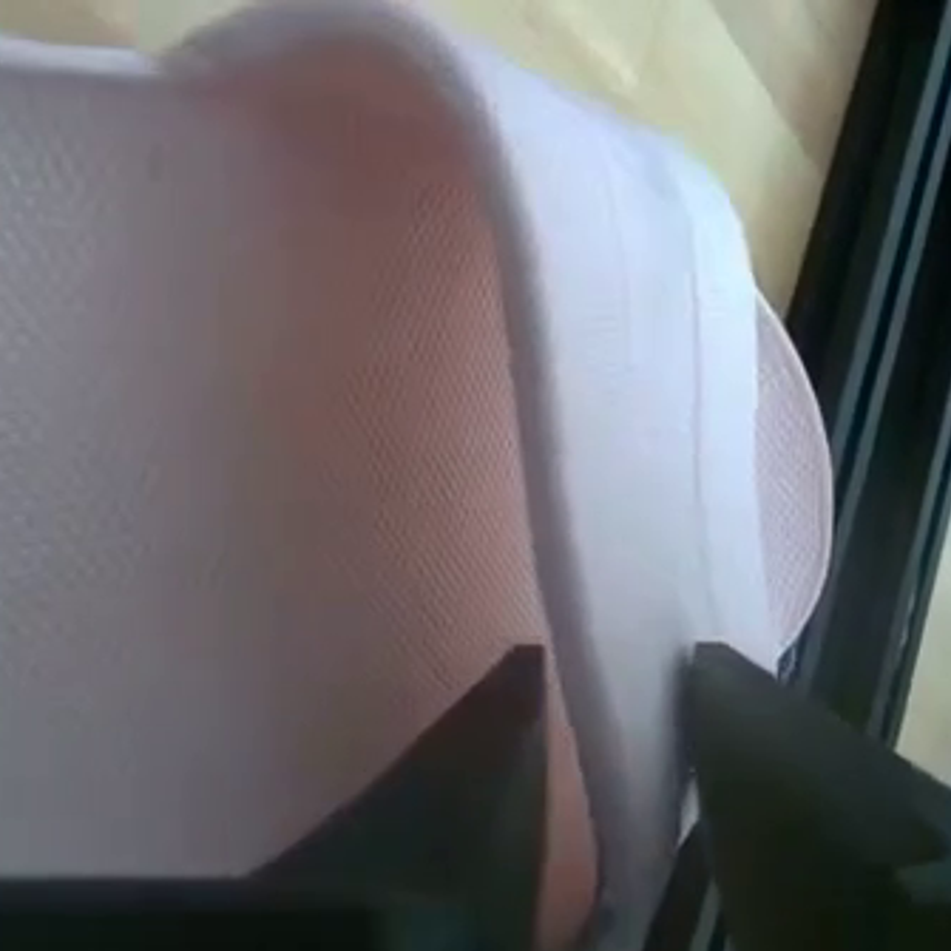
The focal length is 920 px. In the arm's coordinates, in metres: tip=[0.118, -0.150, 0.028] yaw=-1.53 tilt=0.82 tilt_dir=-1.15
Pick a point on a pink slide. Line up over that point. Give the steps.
Pink slide: pixel (617, 654)
Spot straight below the gripper: (460, 631)
Error right in the picture ≈ -0.015 m (measured in the arm's xy plane; from this camera angle, the point appears right of the landing spot)
Error up in the picture ≈ 0.007 m (measured in the arm's xy plane; from this camera angle, the point appears below the landing spot)
Picture right, in the arm's axes = (cos(yaw), sin(yaw)) = (cos(-1.53), sin(-1.53)) = (0.041, -0.999)
Picture up, in the arm's axes = (-sin(yaw), cos(yaw)) = (0.999, 0.041)
Move = error right × picture right + error up × picture up = -0.015 × (0.041, -0.999) + 0.007 × (0.999, 0.041) = (0.006, 0.015) m
Target = tip + move = (0.118, -0.150) + (0.006, 0.015) = (0.124, -0.135) m
Distance to move = √(0.006² + 0.015²) = 0.016 m
Lined up to begin with (within 0.02 m)? 0.016 < 0.02, so yes
